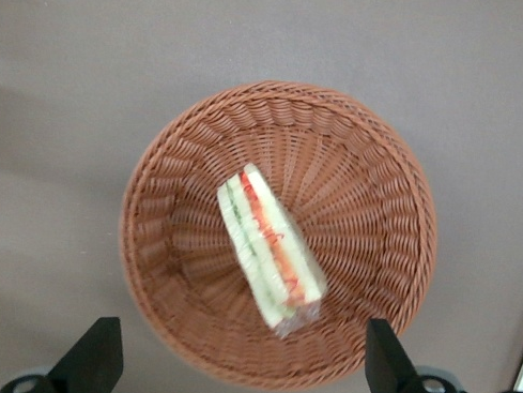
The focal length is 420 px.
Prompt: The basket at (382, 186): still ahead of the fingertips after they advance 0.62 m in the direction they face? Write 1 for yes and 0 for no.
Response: 0

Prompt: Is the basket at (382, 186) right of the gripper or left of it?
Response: right

